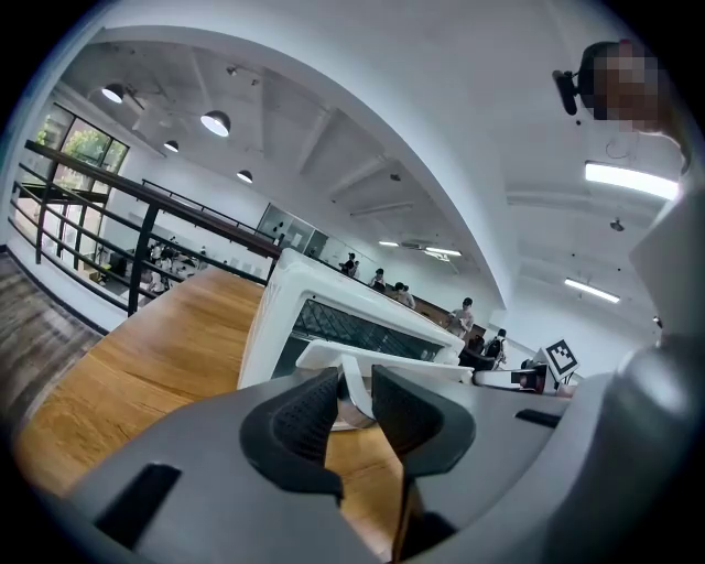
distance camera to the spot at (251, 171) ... 4090 mm
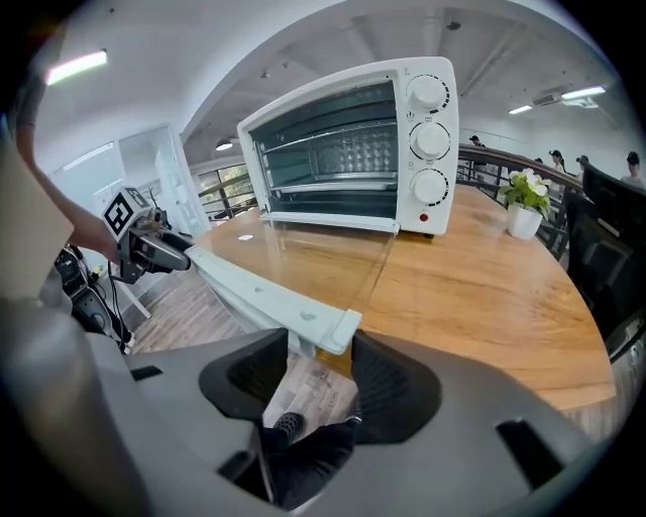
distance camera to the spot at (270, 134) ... 315 mm
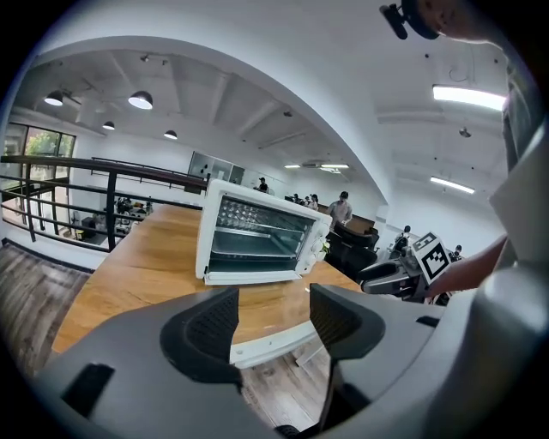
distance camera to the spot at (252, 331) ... 231 mm
